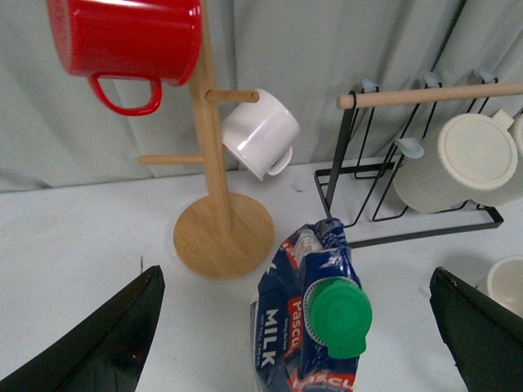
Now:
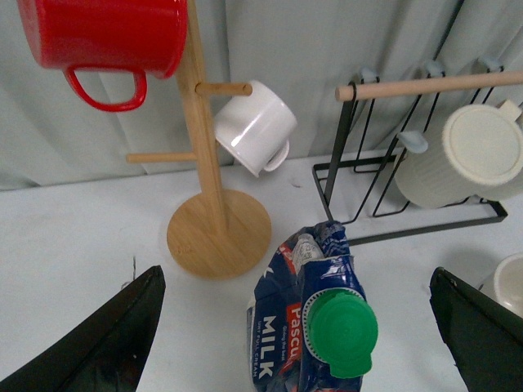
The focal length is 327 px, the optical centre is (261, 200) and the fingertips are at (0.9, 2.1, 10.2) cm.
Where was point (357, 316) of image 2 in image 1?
[353, 301]
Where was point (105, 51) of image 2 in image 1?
[127, 60]
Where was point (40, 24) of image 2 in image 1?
[72, 36]
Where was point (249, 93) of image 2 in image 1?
[256, 100]
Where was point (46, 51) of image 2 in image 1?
[76, 60]
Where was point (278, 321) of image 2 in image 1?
[280, 314]
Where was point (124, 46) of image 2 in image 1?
[145, 56]
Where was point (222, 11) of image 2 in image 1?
[231, 25]
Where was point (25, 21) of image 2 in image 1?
[56, 33]
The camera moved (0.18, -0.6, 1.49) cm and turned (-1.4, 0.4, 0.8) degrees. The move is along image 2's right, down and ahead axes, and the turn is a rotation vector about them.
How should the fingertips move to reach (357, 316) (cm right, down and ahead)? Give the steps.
Match in image 1: (353, 301)
Lens distortion: small
Corrected for the turn = (353, 301) rotated by (1.4, -0.4, -0.8) degrees = (351, 291)
Shift in y = 291 - 316 = -25 px
Pixels from centre = 291 - 200 = 91 px
Depth = (focal length * move down - pixels from centre * move ahead) / shift = (327 * (-0.6) - 91 * 1.49) / (-25) = (-196.2 - 135.59) / (-25) = -331.79 / (-25) = 13.3 cm
Right of the camera = (x - centre x) * depth / focal length = (357 - 261) * 13.3 / 327 = 3.9 cm
Down from the camera = (y - centre y) * depth / focal length = (316 - 200) * 13.3 / 327 = 4.7 cm
Offset = (right, down, depth) - fingertips = (3.9, 4.7, 13.3) - (0.9, 2.1, 10.2) = (3.0, 2.6, 3.1) cm
If I closed now, would that point be between the fingertips? no
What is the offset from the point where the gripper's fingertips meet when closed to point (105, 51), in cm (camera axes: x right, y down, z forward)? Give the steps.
Match in image 1: (127, 60)
Lens distortion: small
Corrected for the turn = (127, 60) rotated by (1.4, -0.4, -0.8) degrees = (121, 52)
Shift in x = 121 - 105 = 16 px
Pixels from centre = 121 - 261 = -140 px
Depth = (focal length * move right - pixels from centre * move ahead) / shift = (327 * 0.18 - (-140) * 1.49) / 16 = (58.86 - (-208.6)) / 16 = 267.46 / 16 = 16.7 cm
Right of the camera: about -8.1 cm
Down from the camera: about -7.8 cm
Offset = (right, down, depth) - fingertips = (-8.1, -7.8, 16.7) - (0.9, 2.1, 10.2) = (-9.0, -9.9, 6.5) cm
If I closed now, would that point be between the fingertips? no
